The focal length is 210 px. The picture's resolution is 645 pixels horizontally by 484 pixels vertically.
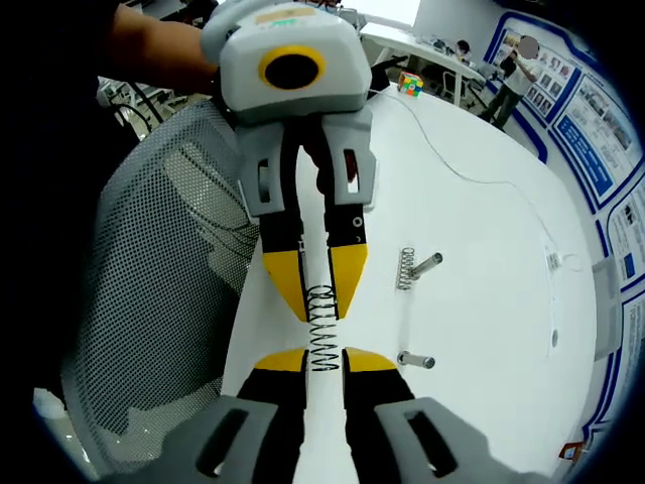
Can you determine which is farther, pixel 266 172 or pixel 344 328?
pixel 344 328

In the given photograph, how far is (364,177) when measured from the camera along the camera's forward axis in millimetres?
112

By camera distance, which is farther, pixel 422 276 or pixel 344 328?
pixel 422 276

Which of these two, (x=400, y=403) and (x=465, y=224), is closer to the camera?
(x=400, y=403)

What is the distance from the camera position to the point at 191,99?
1.643 metres

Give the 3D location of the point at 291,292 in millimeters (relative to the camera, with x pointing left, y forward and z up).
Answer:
(20, 118, -25)

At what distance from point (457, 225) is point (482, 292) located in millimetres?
110

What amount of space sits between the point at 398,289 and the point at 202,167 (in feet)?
0.845

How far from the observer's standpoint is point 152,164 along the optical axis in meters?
0.133

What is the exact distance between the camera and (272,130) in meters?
0.109

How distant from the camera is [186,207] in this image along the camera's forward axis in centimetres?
18.0

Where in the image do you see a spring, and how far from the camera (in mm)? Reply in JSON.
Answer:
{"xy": [405, 269], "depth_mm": 242}

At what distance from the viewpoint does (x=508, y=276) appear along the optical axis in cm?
25.5

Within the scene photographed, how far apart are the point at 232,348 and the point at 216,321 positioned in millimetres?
53

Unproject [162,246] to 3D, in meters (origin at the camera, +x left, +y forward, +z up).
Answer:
(0.156, 0.159, 0.002)

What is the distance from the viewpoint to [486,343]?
0.698 feet

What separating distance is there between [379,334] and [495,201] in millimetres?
351

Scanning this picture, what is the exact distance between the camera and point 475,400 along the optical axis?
0.179 m
